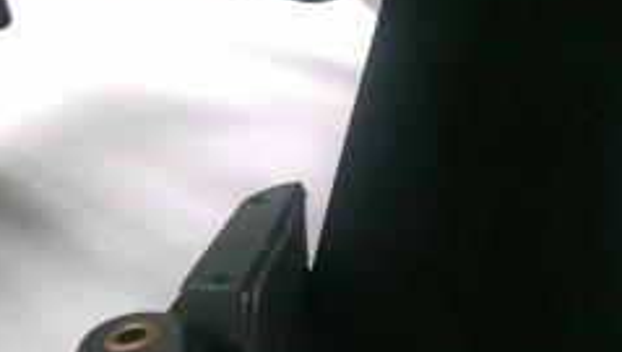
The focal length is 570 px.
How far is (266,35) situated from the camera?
9.09 inches

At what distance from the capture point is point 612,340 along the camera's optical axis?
7.2 cm

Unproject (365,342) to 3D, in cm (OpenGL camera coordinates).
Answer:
(0.9, -2.6, -8.6)

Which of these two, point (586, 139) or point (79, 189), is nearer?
point (586, 139)

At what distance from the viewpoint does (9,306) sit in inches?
6.67

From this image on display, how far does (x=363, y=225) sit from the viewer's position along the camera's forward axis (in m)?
0.09

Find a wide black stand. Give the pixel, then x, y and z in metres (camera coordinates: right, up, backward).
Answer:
(532, 136), at (0.032, 0.006, -0.077)

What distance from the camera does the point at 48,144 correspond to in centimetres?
21.5

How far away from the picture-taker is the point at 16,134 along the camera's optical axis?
0.730 ft

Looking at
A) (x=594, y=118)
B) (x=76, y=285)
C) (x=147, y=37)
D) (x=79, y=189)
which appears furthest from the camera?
(x=147, y=37)

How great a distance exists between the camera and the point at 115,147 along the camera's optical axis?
0.21 metres

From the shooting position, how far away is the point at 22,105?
235 millimetres

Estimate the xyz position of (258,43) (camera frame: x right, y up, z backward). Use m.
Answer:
(-0.019, 0.052, -0.228)

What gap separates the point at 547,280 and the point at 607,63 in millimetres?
32

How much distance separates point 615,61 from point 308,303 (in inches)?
2.32

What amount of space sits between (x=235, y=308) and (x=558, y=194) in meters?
0.05

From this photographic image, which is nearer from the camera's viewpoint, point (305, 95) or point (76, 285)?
point (76, 285)

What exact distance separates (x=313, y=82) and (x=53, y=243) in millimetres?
96
